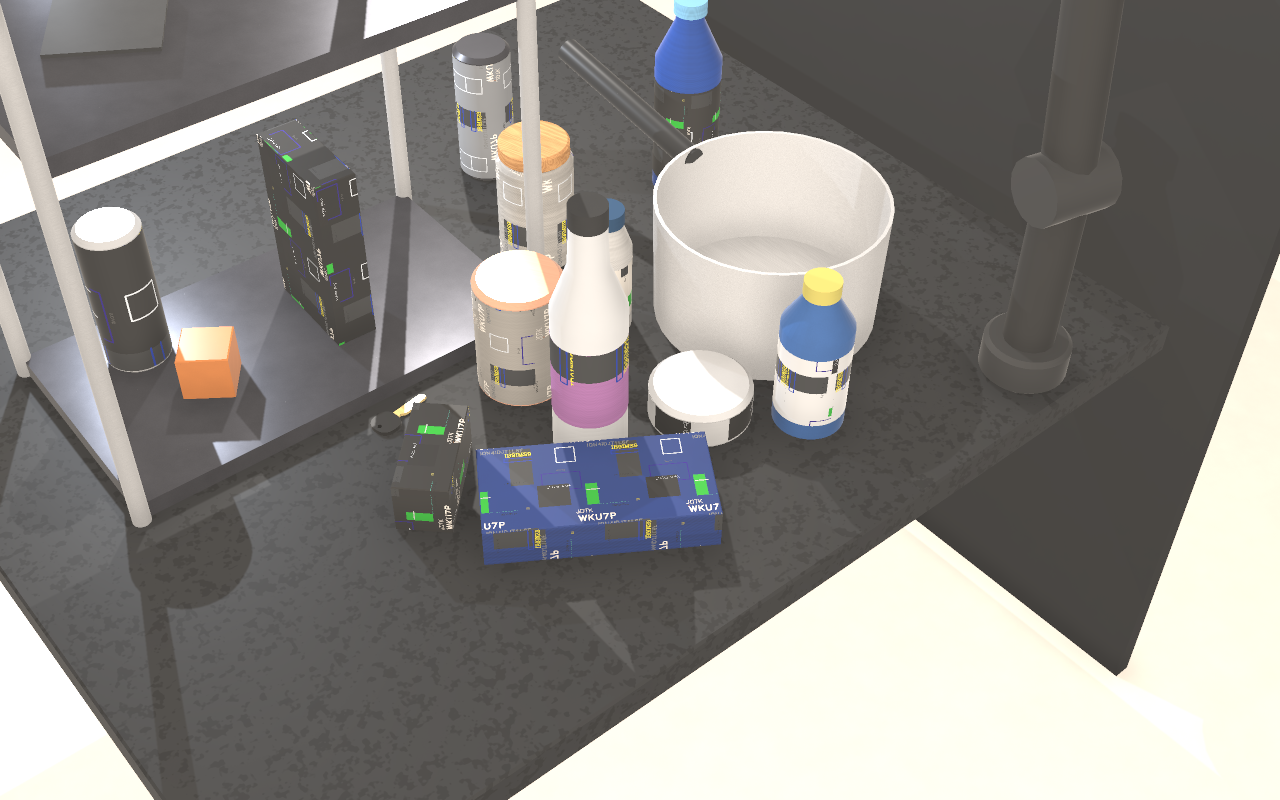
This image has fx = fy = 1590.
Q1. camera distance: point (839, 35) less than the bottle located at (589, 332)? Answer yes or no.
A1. no

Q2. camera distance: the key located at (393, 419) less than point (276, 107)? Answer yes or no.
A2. yes

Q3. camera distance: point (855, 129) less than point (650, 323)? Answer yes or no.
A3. no

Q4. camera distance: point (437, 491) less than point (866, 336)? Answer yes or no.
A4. yes

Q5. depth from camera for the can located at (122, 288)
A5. 1.23 metres

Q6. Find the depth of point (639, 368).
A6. 1.33 metres

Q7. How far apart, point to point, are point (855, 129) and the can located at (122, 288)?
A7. 0.87 metres

